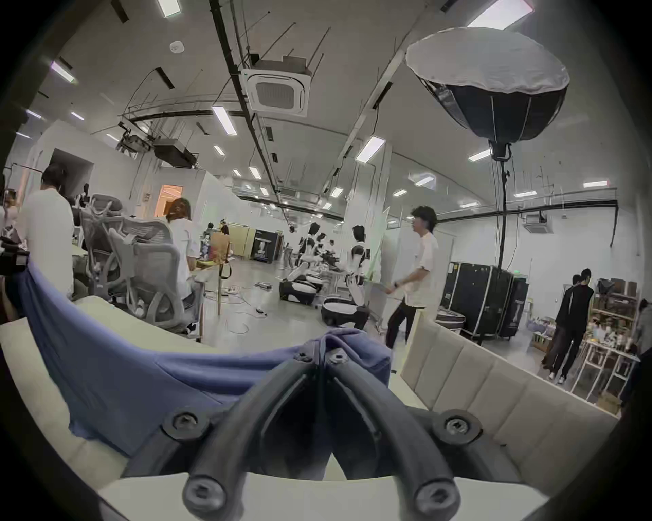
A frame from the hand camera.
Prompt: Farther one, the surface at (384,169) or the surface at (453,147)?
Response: The surface at (384,169)

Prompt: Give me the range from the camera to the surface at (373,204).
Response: 18.4 ft

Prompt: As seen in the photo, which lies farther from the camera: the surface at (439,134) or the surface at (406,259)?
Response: The surface at (439,134)

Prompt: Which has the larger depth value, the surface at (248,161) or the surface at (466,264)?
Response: The surface at (248,161)

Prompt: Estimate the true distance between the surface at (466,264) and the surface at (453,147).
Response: 11.6 ft

